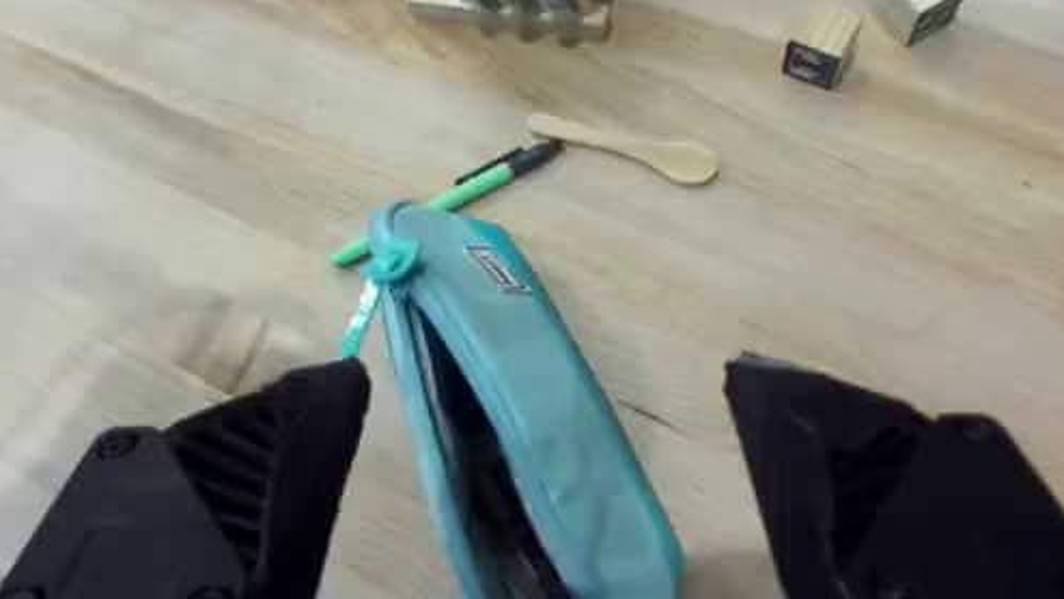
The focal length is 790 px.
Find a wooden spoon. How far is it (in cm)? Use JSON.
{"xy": [683, 160], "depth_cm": 43.3}
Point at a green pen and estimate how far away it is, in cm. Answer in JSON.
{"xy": [492, 177], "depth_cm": 44.1}
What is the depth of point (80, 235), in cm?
48.1
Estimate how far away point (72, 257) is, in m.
0.477
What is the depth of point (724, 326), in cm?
40.4
